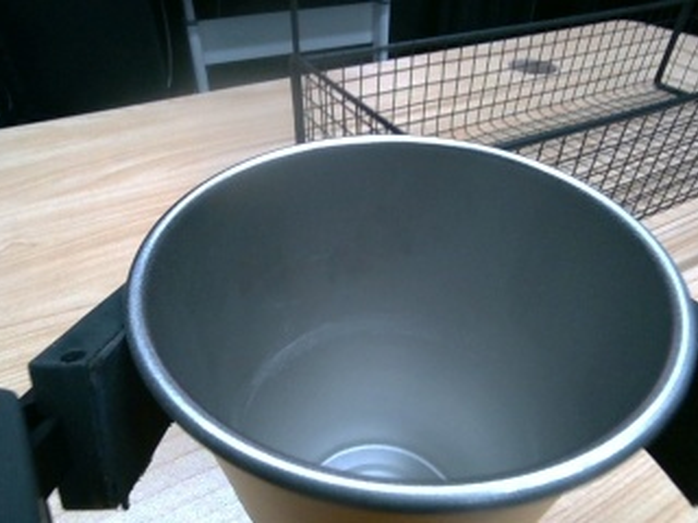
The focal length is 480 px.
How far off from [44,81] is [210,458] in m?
1.793

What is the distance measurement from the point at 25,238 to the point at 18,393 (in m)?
0.114

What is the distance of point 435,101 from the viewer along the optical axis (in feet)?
1.262

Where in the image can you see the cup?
[402, 317]

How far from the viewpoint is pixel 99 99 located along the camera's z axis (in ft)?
5.008

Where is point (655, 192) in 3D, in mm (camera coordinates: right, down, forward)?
(196, -44, 304)

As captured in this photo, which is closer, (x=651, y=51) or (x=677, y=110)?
(x=677, y=110)

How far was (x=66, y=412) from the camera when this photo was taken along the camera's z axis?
0.207 ft

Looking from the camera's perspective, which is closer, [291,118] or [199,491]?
[199,491]

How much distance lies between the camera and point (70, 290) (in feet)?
0.764

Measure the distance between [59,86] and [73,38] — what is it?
19.2 centimetres

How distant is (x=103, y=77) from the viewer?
1.468m

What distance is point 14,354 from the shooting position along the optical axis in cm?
20.2

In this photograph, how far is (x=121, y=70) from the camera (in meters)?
1.439

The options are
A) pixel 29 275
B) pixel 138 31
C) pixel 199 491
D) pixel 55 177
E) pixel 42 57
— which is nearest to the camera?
pixel 199 491

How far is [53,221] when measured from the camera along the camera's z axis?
0.909ft

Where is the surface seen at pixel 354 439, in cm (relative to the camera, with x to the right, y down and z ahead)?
(0.1, 5.0, 13.2)

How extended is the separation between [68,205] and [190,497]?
0.213 metres
